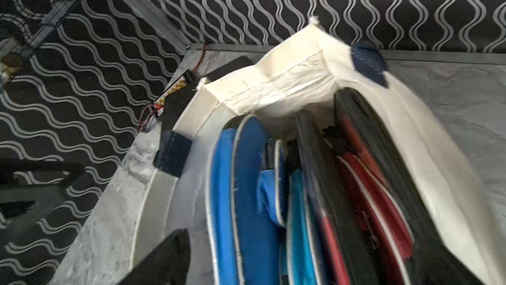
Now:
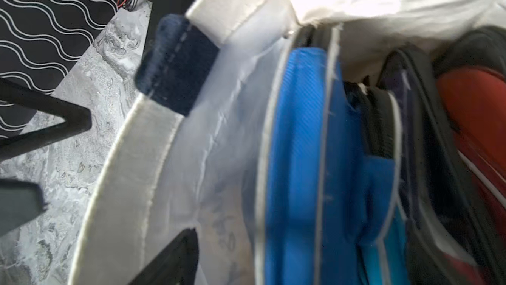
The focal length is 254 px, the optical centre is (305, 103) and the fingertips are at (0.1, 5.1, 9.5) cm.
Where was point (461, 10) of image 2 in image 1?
[321, 85]
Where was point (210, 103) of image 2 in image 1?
[193, 170]
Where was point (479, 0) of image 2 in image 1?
[325, 79]
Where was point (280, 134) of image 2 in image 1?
[216, 172]
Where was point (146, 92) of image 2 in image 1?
[158, 167]
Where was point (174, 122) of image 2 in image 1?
[173, 181]
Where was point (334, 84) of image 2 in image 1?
[238, 142]
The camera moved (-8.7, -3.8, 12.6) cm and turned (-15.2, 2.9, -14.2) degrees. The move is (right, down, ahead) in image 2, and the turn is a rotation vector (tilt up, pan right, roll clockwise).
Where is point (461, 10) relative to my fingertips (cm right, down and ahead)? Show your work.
Same point in image 1: (321, 85)
Lens distortion: small
Without the rotation = (321, 85) rotated by (15.2, -2.9, 14.2) degrees = (321, 18)
Disparity in x = 321 - 461 = -140 px
Pixels from centre = 321 - 305 = 16 px
Depth = (focal length × move right - pixels from centre × move ahead) / disparity = (254 × (-8.7) - 16 × 12.6) / (-140) = (-2209.8 - 201.6) / (-140) = -2411.4 / (-140) = 17.2 cm
Right of the camera ≈ 10.6 cm
Down from the camera ≈ -5.8 cm
Offset = (right, down, depth) - fingertips = (10.6, -5.8, 17.2) - (0.1, 5.1, 9.5) = (10.5, -10.9, 7.7) cm
Between the fingers? no
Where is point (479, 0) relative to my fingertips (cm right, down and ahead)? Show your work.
Same point in image 1: (325, 79)
Lens distortion: small
Without the rotation = (325, 79) rotated by (15.2, -2.9, 14.2) degrees = (327, 13)
Disparity in x = 327 - 479 = -152 px
Pixels from centre = 327 - 305 = 22 px
Depth = (focal length × move right - pixels from centre × move ahead) / disparity = (254 × (-8.7) - 22 × 12.6) / (-152) = (-2209.8 - 277.2) / (-152) = -2487 / (-152) = 16.4 cm
Right of the camera ≈ 11.3 cm
Down from the camera ≈ -6.2 cm
Offset = (right, down, depth) - fingertips = (11.3, -6.2, 16.4) - (0.1, 5.1, 9.5) = (11.2, -11.3, 6.9) cm
Between the fingers? no
